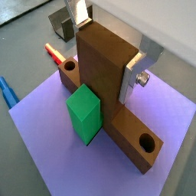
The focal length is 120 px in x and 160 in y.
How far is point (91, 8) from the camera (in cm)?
39.2
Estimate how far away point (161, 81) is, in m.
0.227
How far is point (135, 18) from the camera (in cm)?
6.7
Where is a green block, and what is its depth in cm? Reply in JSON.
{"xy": [84, 112], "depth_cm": 13.7}
